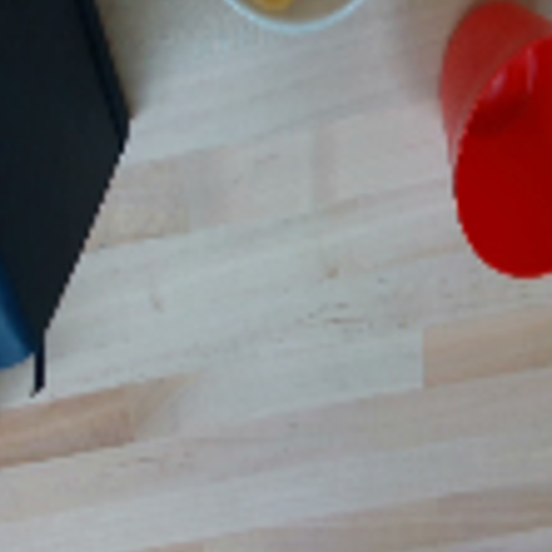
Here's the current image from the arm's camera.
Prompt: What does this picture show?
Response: It shows a light wooden surface with a red cup on the right, a dark flat-sided object on the left and the rim of a pale round container at the top.

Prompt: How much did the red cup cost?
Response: The photo can't show its price.

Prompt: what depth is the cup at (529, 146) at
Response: 31.4 cm.

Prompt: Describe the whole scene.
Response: A pale wooden surface made of joined strips fills most of the view, and its middle and lower parts are clear. A red cup is cut off by the right edge, and a black object with something blue beside it is at the left edge. At the top, part of a round, light-rimmed container with something yellowish in it can be seen.

